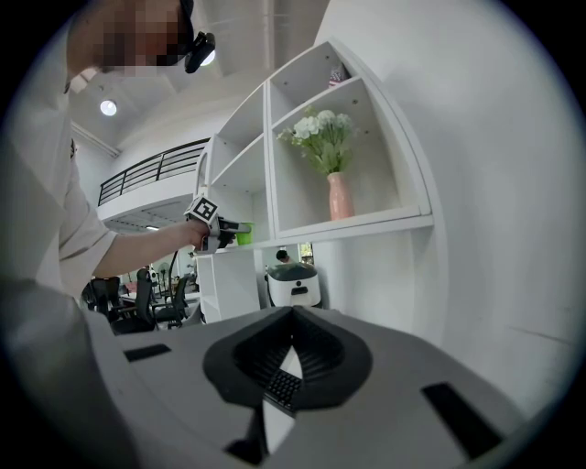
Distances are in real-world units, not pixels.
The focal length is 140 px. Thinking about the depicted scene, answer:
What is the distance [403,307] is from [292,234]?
517 mm

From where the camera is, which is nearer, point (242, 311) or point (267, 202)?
point (267, 202)

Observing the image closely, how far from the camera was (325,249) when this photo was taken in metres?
1.426

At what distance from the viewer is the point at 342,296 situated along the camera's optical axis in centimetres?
103.5

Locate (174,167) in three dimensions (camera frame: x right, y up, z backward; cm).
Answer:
(-250.0, 141.5, -217.5)

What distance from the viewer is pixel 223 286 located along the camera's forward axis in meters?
0.563

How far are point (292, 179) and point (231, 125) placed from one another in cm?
55.9

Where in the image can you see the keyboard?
[282, 389]

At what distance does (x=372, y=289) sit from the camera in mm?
628

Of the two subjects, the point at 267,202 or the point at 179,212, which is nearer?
the point at 267,202

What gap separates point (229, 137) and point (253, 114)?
0.673 feet

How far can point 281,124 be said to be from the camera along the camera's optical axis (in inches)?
12.15

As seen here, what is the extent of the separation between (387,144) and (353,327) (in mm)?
379

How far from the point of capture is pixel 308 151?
31.8 cm

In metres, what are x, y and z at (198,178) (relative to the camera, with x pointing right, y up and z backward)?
(-0.597, 0.353, -0.724)

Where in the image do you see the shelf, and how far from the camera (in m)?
(366, 221), 0.191 m

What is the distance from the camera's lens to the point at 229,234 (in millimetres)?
418

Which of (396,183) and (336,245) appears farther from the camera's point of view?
(336,245)

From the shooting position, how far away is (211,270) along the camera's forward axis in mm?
763
